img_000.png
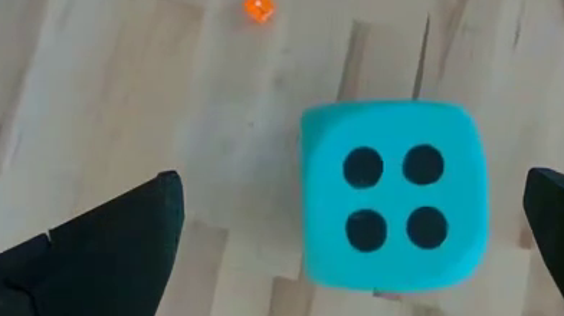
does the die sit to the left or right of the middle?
Right.

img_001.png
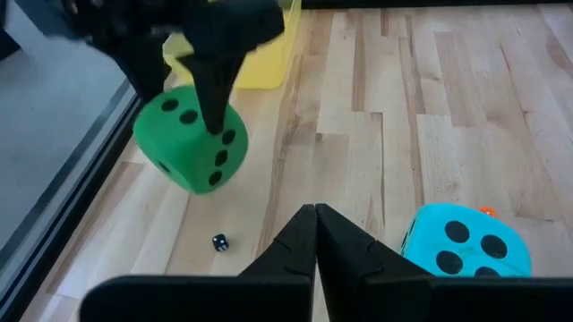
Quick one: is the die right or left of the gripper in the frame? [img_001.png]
Right.

